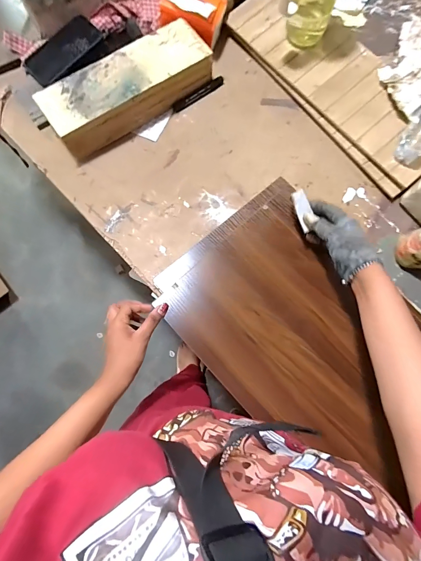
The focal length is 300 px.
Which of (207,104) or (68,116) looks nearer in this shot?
(68,116)

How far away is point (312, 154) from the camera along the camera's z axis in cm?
63.3

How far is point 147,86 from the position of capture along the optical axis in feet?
1.864

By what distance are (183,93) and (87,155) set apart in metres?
0.239

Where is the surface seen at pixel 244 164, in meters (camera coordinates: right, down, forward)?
(0.071, -0.242, 0.627)

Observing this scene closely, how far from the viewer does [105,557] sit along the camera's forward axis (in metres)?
0.168

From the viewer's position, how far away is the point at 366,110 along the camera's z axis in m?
0.612

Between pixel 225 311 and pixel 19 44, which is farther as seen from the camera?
pixel 19 44

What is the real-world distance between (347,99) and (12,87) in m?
0.705

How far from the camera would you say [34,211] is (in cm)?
148.3

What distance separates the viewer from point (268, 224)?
0.555 metres

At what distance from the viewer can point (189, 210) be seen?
1.961 ft

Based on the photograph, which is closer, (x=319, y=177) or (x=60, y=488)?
(x=60, y=488)

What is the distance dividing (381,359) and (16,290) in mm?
1541

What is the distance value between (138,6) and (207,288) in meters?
0.642

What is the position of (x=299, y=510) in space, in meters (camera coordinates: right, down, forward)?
(0.058, 0.151, 0.196)

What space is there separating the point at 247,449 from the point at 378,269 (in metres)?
0.282

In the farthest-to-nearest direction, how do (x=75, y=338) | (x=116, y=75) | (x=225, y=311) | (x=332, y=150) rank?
(x=75, y=338)
(x=332, y=150)
(x=116, y=75)
(x=225, y=311)

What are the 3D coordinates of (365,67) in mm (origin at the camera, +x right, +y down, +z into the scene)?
(324, -447, 626)

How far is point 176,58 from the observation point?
585 mm

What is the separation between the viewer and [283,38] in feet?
2.114

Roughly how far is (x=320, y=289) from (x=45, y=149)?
602 mm

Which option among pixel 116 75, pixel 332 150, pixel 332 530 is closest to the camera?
pixel 332 530
